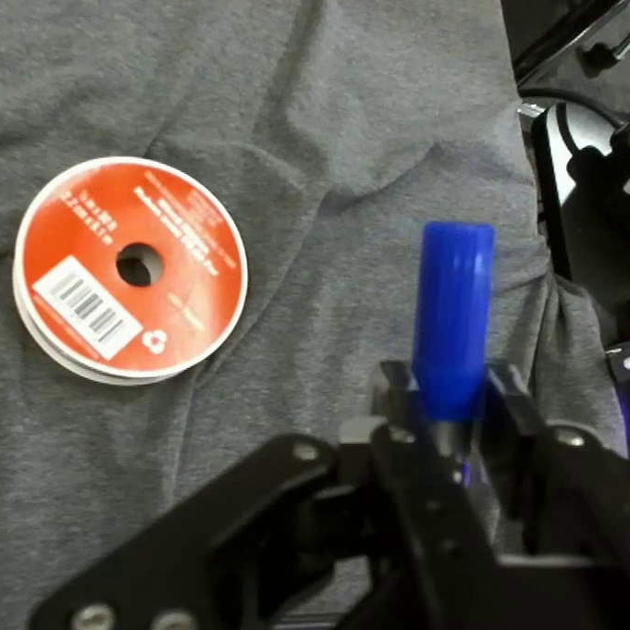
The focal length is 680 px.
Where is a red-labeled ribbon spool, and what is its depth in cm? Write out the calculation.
Pixel: (181, 278)
Endpoints: (13, 271), (247, 271)
Apparent size = 247 − 13 = 234 px
Actual size ≈ 10.0 cm
Distance from the camera = focal length × actual size / apparent size = 680 × 10.0 / 234 = 29.1 cm
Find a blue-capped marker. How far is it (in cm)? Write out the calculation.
Pixel: (454, 305)
Endpoints: (415, 334), (486, 340)
Apparent size = √((486 − 415)² + (340 − 334)²) = 71 px
Actual size ≈ 1.7 cm
Distance from the camera = focal length × actual size / apparent size = 680 × 1.7 / 71 = 16.3 cm
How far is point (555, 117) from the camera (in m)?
0.47
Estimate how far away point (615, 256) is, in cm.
46.0
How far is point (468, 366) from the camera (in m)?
0.16
